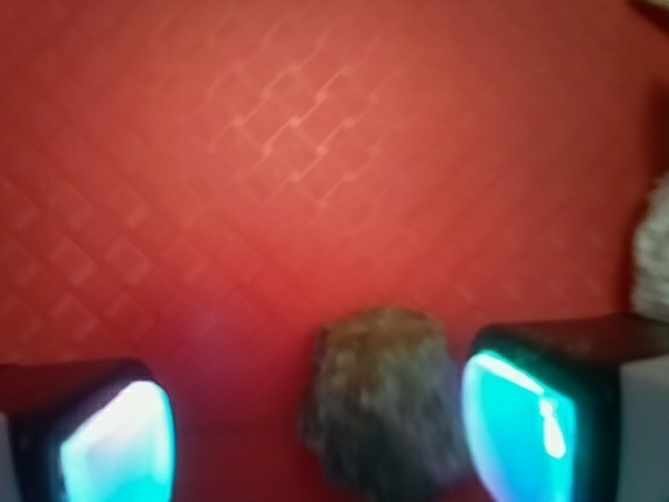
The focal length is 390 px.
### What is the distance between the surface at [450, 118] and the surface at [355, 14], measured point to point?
3.3 cm.

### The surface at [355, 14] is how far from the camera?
8.8 cm.

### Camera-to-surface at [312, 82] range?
8.7 cm.

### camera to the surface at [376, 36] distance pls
8.9 cm.

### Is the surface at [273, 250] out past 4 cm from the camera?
Yes.

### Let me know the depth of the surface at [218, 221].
8.4 cm.

